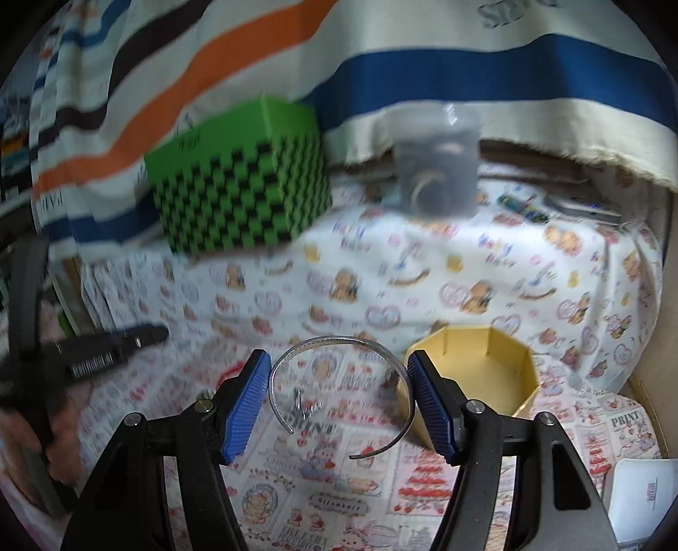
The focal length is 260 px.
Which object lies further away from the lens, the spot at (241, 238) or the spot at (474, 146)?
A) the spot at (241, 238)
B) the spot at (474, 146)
A
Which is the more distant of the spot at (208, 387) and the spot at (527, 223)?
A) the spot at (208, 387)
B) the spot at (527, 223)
A
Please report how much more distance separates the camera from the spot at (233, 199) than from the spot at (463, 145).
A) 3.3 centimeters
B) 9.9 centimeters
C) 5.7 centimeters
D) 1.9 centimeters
A
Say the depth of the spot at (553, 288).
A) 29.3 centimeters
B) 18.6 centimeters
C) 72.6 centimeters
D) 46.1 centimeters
B
